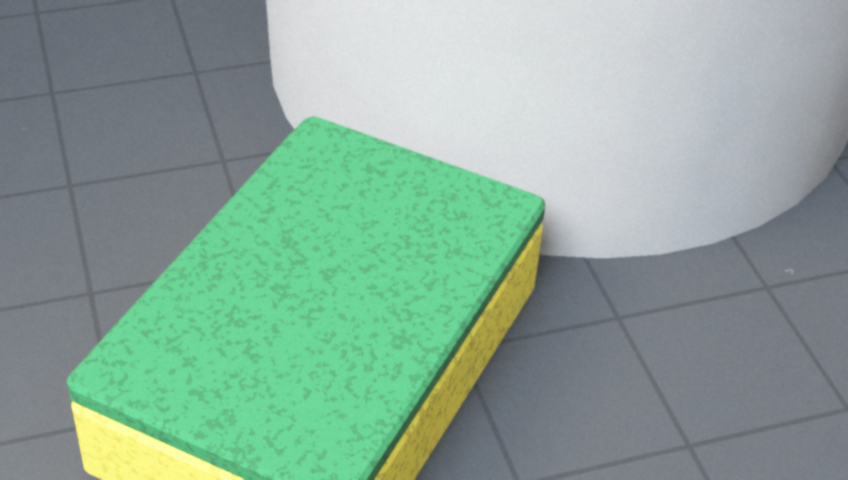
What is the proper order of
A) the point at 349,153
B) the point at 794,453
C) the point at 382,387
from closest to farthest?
the point at 382,387
the point at 794,453
the point at 349,153

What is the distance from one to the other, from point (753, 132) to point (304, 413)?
12.8cm

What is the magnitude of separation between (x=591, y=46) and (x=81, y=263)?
13.0cm

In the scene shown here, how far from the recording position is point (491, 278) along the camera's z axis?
0.292 m

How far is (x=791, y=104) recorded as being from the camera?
12.65 inches

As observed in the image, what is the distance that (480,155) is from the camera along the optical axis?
0.322 metres

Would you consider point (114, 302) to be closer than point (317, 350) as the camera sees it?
No

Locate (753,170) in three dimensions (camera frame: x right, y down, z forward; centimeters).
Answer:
(7.8, -1.7, 33.2)

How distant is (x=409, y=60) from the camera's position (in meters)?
0.313

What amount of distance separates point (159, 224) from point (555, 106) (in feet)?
0.337

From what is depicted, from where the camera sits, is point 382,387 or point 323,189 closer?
point 382,387

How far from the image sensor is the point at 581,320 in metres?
0.324

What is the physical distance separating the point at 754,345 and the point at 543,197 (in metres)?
0.059

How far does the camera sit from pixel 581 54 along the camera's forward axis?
0.296 m

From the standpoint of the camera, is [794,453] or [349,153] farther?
[349,153]

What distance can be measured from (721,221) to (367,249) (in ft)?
0.313

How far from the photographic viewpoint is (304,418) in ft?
0.863

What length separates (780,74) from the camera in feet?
1.022

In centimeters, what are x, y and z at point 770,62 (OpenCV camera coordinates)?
(7.6, -3.9, 30.7)

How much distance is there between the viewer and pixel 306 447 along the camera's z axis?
258mm

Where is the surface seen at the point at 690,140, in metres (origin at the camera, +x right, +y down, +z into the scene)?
(0.060, -0.022, 0.316)

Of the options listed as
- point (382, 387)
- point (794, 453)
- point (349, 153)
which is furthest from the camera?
point (349, 153)

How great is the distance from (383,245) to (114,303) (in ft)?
0.224
